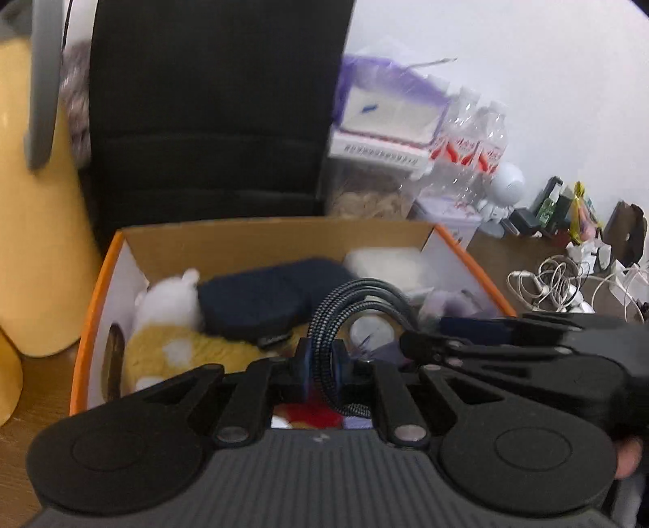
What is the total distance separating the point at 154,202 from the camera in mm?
286

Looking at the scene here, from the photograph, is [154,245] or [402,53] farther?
[402,53]

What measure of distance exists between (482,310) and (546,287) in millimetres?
235

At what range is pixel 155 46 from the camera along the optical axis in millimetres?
184

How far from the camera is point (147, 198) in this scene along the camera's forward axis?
280 millimetres

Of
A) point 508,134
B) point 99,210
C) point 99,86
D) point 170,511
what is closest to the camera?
point 170,511

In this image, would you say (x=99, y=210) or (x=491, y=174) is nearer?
(x=99, y=210)

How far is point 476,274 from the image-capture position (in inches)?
10.50

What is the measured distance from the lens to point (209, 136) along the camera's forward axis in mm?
257

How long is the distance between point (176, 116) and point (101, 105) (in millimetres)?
86

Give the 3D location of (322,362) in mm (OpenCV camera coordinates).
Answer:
(-1, 44, 144)

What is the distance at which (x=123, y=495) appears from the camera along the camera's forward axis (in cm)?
3.4

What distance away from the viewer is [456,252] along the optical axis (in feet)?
0.955

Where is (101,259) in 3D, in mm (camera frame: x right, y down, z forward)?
(-215, -12, 236)

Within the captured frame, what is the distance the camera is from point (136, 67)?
191 mm

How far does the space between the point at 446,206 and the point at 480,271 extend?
0.149m

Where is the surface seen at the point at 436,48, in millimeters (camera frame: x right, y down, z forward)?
(156, -309, 315)

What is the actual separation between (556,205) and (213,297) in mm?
685

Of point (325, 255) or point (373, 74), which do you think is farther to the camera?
point (325, 255)

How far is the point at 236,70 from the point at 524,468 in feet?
1.008

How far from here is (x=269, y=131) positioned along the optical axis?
0.267 meters

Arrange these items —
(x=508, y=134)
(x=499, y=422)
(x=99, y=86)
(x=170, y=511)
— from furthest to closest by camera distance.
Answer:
(x=508, y=134), (x=99, y=86), (x=499, y=422), (x=170, y=511)

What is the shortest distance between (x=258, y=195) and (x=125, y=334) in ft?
0.638
